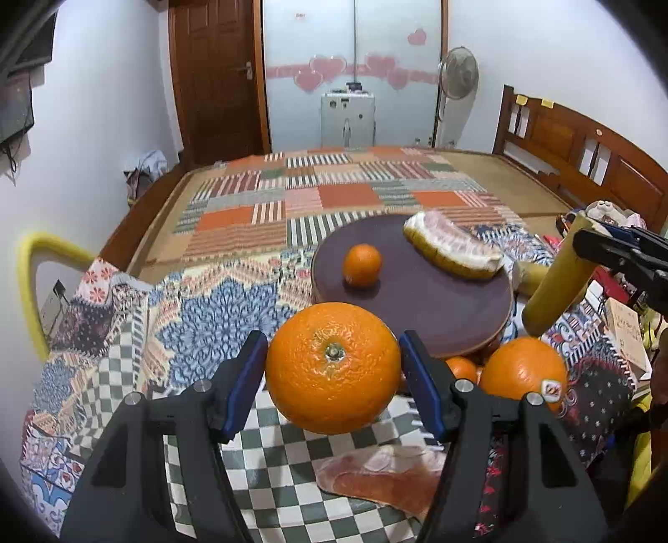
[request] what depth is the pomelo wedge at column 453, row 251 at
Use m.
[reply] 0.233
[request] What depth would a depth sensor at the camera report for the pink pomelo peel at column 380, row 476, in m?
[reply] 0.106
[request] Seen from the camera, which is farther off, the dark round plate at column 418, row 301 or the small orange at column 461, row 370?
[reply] dark round plate
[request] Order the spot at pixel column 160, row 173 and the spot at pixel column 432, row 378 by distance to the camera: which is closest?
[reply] spot at pixel column 432, row 378
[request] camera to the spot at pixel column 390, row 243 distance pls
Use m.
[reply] 0.280
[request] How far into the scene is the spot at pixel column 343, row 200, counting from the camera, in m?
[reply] 0.771
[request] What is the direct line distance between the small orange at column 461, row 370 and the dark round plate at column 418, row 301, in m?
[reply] 0.086
